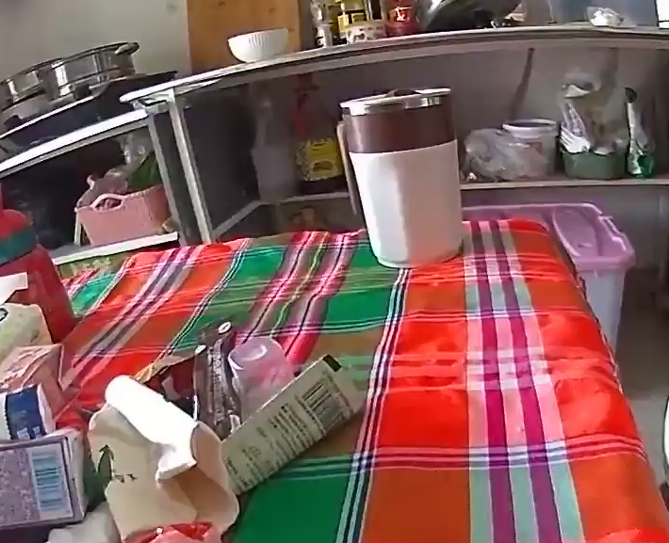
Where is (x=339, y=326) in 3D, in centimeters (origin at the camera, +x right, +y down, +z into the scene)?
(0.3, 3.5, 37.3)

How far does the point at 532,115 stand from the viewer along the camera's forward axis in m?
1.333

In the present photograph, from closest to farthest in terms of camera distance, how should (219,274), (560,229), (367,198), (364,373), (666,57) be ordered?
(364,373)
(367,198)
(219,274)
(560,229)
(666,57)

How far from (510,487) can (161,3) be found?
1599mm

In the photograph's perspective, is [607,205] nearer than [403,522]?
No

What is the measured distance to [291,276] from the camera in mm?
488

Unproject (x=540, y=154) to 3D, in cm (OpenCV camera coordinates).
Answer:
(43.8, -27.3, 120.3)

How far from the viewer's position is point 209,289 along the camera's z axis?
498mm

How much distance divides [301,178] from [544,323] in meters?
1.106

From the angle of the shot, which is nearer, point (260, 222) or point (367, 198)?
point (367, 198)

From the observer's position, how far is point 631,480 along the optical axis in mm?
197

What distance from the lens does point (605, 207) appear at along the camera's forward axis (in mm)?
1306

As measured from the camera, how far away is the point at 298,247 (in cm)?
53.7

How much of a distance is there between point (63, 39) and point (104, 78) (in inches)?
18.13

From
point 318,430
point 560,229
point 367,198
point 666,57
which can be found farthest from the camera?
point 666,57

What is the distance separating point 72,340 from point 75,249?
903 mm

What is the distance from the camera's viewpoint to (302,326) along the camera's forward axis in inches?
15.12

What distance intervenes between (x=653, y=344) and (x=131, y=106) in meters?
1.267

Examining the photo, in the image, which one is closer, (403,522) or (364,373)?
(403,522)

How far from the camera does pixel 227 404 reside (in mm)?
271

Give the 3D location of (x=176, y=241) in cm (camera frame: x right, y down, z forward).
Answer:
(-32.2, -7.1, 117.1)

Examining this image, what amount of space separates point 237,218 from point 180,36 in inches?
23.66

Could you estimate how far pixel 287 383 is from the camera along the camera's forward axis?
10.77 inches
